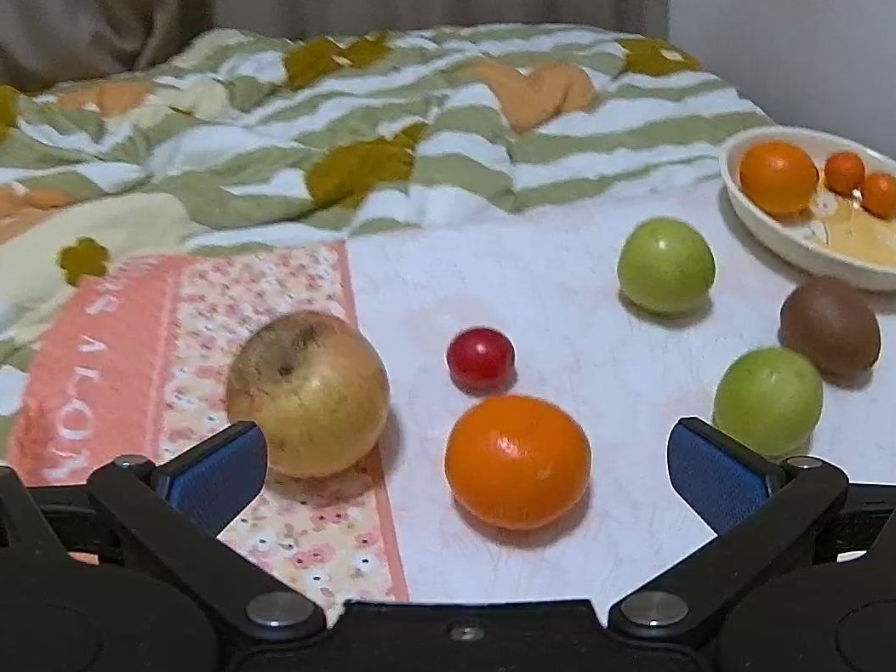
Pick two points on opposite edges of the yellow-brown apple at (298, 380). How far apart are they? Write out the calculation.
Physical size ≈ 7.2 cm
Edges: (256, 331), (364, 458)
Size in the image = √((364 − 256)² + (458 − 331)²) = 167 px
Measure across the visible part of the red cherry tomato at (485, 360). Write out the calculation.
Physical size ≈ 3.4 cm
Edges: (446, 368), (515, 355)
Size in the image = √((515 − 446)² + (368 − 355)²) = 70 px
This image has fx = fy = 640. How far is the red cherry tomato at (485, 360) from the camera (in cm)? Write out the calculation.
Distance from the camera = focal length × physical size / size in the image = 640 × 3.4 / 70 = 31.1 cm
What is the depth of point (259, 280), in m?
0.38
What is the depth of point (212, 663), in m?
0.05
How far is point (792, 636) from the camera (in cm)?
5.2
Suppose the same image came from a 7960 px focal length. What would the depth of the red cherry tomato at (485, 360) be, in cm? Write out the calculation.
Distance from the camera = focal length × physical size / size in the image = 7960 × 3.4 / 70 = 386.6 cm
